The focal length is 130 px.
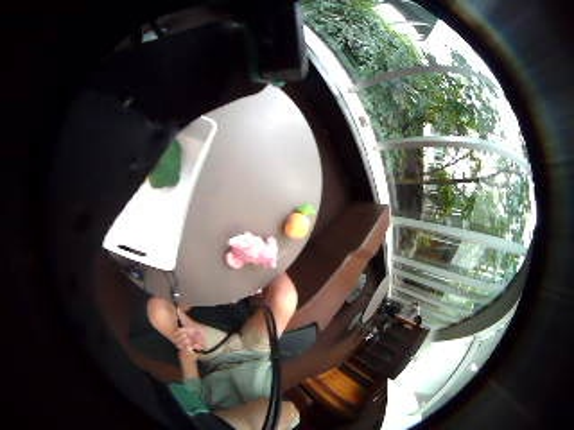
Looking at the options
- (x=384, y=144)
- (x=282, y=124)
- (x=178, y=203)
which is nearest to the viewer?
(x=178, y=203)

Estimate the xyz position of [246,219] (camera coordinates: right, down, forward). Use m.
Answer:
(-0.154, 0.043, 0.453)

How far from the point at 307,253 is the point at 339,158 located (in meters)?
1.03

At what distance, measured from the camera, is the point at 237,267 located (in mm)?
426

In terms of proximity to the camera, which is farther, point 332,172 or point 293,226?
point 332,172

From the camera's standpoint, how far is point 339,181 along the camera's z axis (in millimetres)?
1395

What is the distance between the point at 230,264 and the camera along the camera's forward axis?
41.4cm

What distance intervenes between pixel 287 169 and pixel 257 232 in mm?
260

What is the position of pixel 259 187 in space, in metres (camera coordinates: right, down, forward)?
(-0.111, -0.069, 0.458)

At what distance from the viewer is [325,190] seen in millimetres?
1303

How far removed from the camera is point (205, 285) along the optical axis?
1.296 feet

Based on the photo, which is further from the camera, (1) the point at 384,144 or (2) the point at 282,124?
(1) the point at 384,144

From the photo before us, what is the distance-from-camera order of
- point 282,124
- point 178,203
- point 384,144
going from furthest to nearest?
point 384,144 → point 282,124 → point 178,203

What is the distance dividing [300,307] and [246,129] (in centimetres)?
99.7

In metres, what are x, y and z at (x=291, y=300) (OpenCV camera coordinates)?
(0.001, 0.392, 0.498)

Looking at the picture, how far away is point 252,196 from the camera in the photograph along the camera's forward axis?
45.0 centimetres

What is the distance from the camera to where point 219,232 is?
40.9 cm

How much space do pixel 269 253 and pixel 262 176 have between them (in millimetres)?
261

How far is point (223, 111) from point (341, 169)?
129.8cm

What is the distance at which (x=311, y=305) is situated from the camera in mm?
786

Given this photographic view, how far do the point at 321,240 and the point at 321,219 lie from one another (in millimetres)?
224

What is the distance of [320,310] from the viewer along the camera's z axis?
0.86 meters
